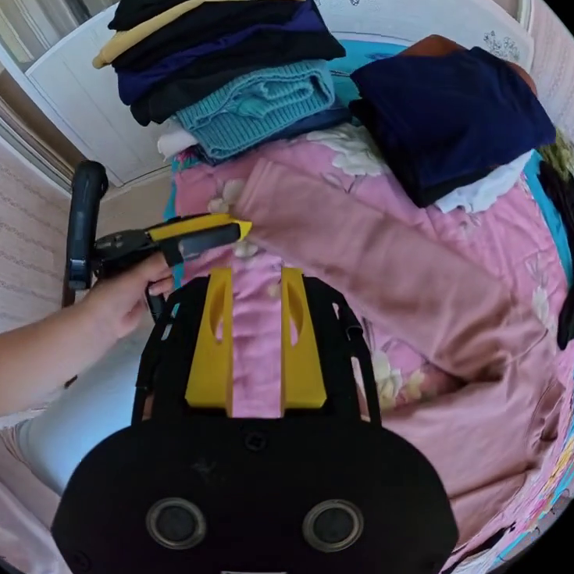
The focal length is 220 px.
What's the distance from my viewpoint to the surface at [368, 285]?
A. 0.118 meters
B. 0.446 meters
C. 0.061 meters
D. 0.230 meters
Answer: D
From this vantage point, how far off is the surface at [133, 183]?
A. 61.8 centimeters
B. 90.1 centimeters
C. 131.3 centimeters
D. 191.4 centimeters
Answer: B
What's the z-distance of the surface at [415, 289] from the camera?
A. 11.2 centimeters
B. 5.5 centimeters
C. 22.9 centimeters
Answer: C
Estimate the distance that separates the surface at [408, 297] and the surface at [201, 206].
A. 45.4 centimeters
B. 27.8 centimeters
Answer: B
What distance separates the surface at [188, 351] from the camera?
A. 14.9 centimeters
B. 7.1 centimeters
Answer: B
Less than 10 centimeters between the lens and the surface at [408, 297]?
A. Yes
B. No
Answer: B
